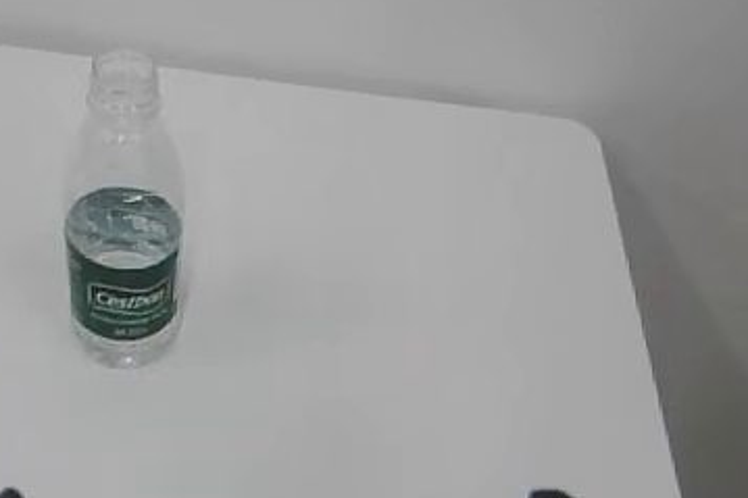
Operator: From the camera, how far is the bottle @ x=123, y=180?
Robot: 46.8 centimeters
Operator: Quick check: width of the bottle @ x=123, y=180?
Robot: 5.6 centimeters
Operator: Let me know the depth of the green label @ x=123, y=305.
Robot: 51.3 centimeters
